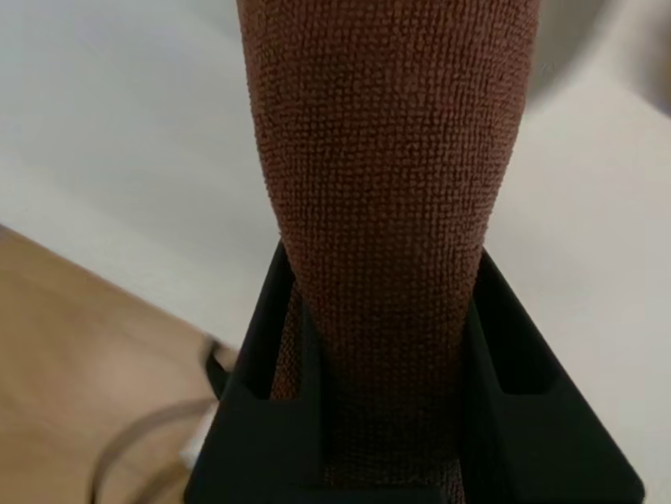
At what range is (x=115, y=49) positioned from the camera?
0.235 metres

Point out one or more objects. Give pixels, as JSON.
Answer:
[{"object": "towel", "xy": [383, 120]}, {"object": "bowl", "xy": [578, 31]}]

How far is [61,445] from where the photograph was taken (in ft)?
4.528

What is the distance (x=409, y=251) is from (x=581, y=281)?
0.729ft

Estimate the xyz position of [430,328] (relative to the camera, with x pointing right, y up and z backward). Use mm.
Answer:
(15, -12, -85)

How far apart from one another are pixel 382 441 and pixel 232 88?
0.621 ft

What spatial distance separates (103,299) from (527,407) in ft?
4.106

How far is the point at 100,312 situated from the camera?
1206mm

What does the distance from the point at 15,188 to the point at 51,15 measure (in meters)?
0.092

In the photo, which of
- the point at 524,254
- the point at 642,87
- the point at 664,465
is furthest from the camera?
the point at 664,465

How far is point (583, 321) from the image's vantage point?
0.277 metres

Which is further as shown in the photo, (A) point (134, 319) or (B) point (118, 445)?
(B) point (118, 445)

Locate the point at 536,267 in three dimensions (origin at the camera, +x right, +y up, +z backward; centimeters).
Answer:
(10.2, -0.8, -26.6)

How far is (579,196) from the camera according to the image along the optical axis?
251 millimetres

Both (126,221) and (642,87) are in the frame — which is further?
(126,221)

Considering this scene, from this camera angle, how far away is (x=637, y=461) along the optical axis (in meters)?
0.315

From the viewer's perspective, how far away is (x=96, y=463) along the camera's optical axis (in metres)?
1.396

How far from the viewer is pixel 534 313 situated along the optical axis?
276 mm
